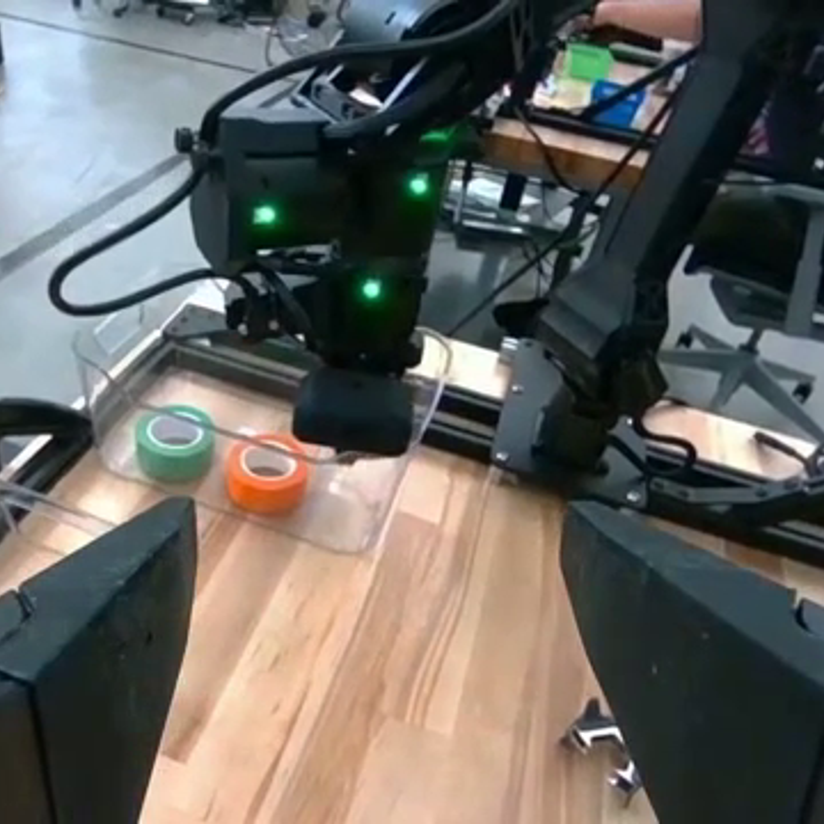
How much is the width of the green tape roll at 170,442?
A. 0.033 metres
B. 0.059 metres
B. 0.059 metres
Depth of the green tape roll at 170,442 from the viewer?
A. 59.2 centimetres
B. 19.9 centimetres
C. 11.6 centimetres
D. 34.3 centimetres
A. 59.2 centimetres
